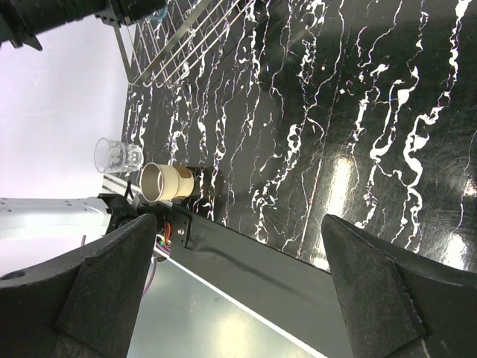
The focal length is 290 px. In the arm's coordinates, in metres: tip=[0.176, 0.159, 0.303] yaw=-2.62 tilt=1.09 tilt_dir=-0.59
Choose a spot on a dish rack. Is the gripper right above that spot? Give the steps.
Dish rack: pixel (174, 37)
Where the gripper would land: (388, 204)
Gap right in the image ≈ -0.283 m
Gap up in the image ≈ 0.271 m
Image right, in the arm's axes = (cos(yaw), sin(yaw)) = (cos(-2.62), sin(-2.62)) = (-0.867, -0.498)
Image up, in the arm's axes = (-sin(yaw), cos(yaw)) = (0.498, -0.867)
Move = gap right × image right + gap up × image up = -0.283 × (-0.867, -0.498) + 0.271 × (0.498, -0.867) = (0.380, -0.094) m
Target = tip + move = (0.176, 0.159) + (0.380, -0.094) = (0.556, 0.065) m
Distance to move = √(0.380² + (-0.094)²) = 0.391 m
Lined up (within 0.02 m)? 0.391 ≥ 0.02, so no
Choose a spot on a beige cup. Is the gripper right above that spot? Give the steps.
Beige cup: pixel (162, 182)
Where the gripper would land: (388, 204)
Gap right in the image ≈ -0.366 m
Gap up in the image ≈ 0.038 m
Image right, in the arm's axes = (cos(yaw), sin(yaw)) = (cos(-2.62), sin(-2.62)) = (-0.867, -0.498)
Image up, in the arm's axes = (-sin(yaw), cos(yaw)) = (0.498, -0.867)
Move = gap right × image right + gap up × image up = -0.366 × (-0.867, -0.498) + 0.038 × (0.498, -0.867) = (0.336, 0.149) m
Target = tip + move = (0.176, 0.159) + (0.336, 0.149) = (0.512, 0.308) m
Distance to move = √(0.336² + 0.149²) = 0.368 m
Lined up (within 0.02 m)? 0.368 ≥ 0.02, so no
